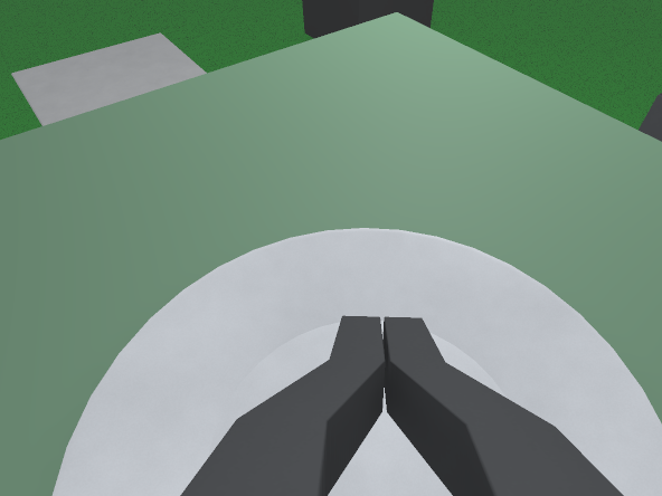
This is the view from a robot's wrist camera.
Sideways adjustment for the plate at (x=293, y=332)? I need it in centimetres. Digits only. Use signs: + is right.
-4.3
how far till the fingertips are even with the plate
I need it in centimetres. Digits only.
12.7
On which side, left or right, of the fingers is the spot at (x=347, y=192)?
left
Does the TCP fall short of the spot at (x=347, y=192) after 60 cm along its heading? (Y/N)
N
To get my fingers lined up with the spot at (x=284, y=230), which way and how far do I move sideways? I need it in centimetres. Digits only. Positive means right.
-5.7
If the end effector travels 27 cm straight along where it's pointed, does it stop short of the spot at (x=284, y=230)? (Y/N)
N
